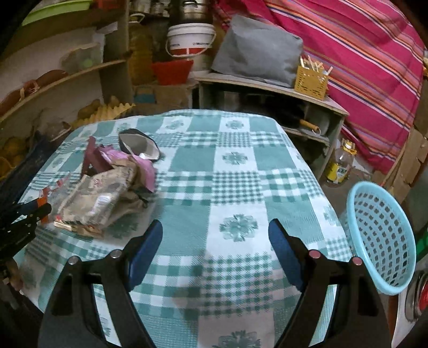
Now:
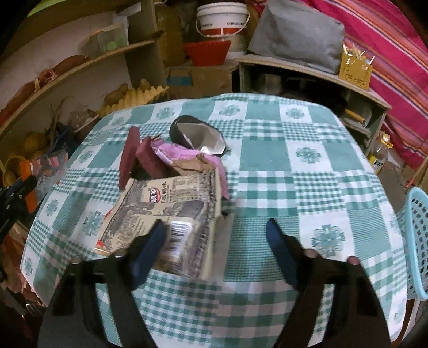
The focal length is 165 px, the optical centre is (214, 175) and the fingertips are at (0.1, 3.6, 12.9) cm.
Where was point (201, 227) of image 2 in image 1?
[114, 198]
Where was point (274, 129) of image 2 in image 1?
[208, 138]
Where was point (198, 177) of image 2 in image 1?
[120, 168]
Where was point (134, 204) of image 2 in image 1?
[83, 189]
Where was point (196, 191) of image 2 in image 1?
[118, 177]
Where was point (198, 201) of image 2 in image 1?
[117, 184]
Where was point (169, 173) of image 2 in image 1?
[108, 169]
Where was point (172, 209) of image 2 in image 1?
[101, 189]
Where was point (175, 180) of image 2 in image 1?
[108, 172]
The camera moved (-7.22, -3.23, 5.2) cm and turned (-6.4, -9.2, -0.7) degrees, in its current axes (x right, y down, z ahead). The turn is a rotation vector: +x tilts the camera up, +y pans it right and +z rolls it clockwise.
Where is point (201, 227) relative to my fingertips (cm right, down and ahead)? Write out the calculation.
Same point in image 1: (114, 198)
Lens distortion: too large to triangulate
Depth ≈ 11.8 cm
Right of the camera = (x − centre x) × depth / focal length = (201 − 214) × 11.8 / 165 = -0.9 cm
Down from the camera = (y − centre y) × depth / focal length = (227 − 175) × 11.8 / 165 = 3.7 cm
Offset = (right, down, depth) − fingertips = (-0.9, 3.7, 11.8) − (0.1, 3.6, 12.9) = (-1.0, 0.1, -1.1) cm
Between the fingers? yes
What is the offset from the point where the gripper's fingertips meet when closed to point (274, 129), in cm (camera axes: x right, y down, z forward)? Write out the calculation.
Same point in image 1: (208, 138)
Lens distortion: too large to triangulate
Depth ≈ 30.6 cm
Right of the camera ≈ 11.9 cm
Down from the camera ≈ -9.3 cm
Offset = (right, down, depth) − fingertips = (11.9, -9.3, 30.6) − (0.1, 3.6, 12.9) = (11.8, -12.9, 17.7) cm
Between the fingers? no
